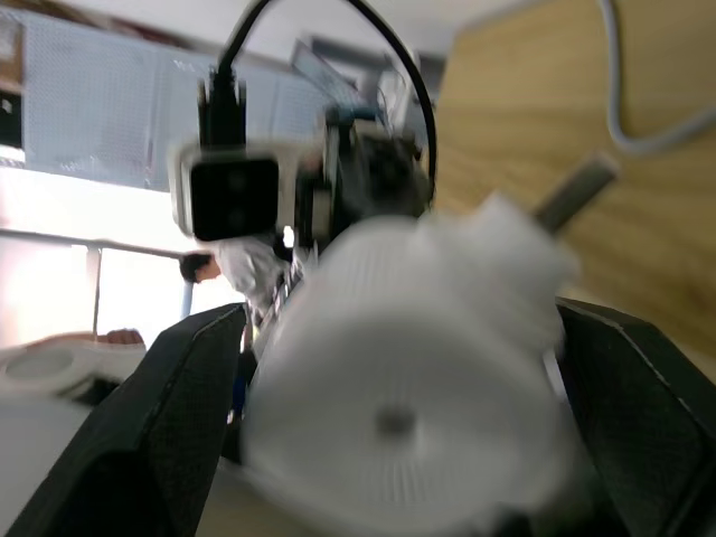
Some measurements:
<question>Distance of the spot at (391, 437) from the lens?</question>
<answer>about 87 millimetres</answer>
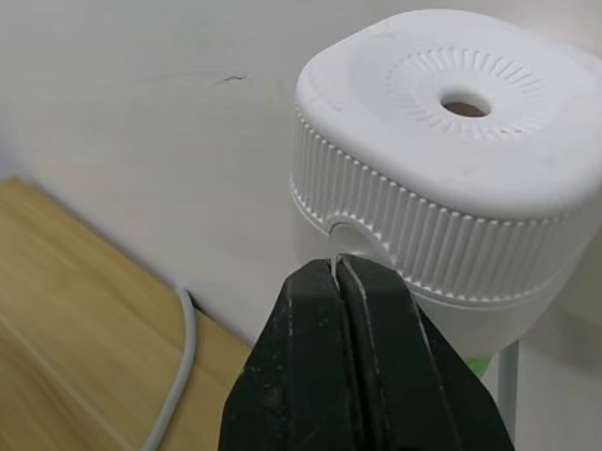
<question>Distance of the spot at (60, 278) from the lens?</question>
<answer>about 464 millimetres</answer>
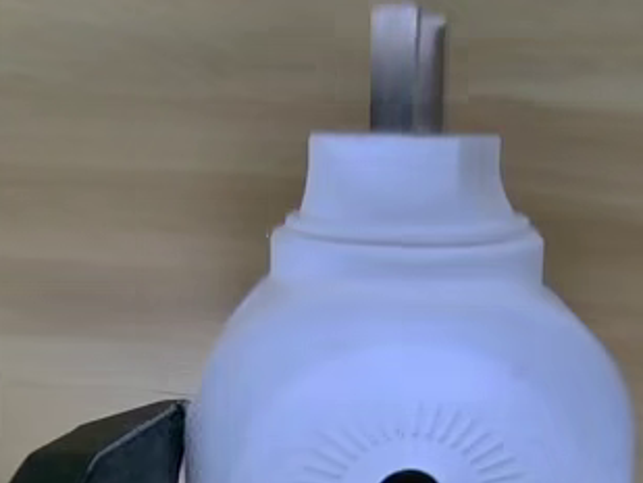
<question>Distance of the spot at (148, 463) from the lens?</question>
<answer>about 90 millimetres</answer>
